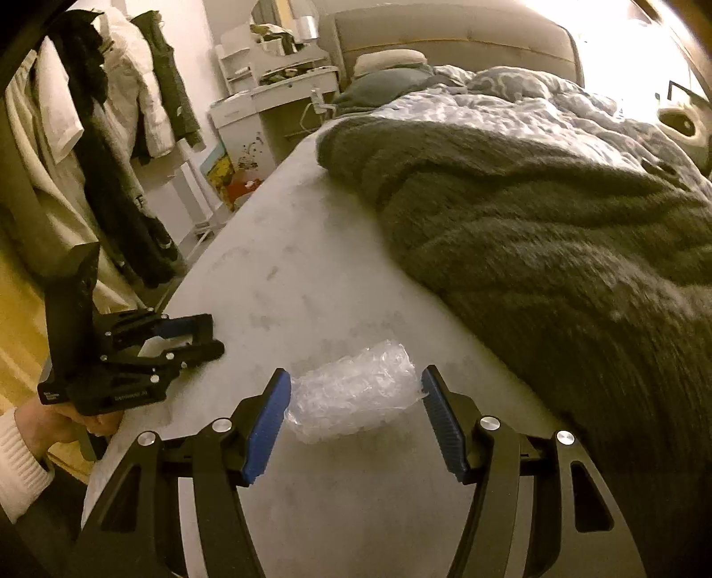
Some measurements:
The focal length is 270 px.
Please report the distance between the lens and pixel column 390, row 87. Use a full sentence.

Along the camera's viewing axis, pixel column 390, row 87 is 79.5 centimeters out.

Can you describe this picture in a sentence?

A bedroom seen from a gripper's camera, with the black and blue jaws around a clear plastic bundle on a bed, a second gripper held by a hand at the left, and clothes hanging nearby.

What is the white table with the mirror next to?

The head of the bed

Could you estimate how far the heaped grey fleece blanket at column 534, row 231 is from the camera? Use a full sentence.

The heaped grey fleece blanket at column 534, row 231 lies at roughly 14.3 centimeters from the camera.

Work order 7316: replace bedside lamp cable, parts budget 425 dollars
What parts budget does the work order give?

The parts budget is 425 dollars.

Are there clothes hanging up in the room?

Yes, several garments are hanging at the left.

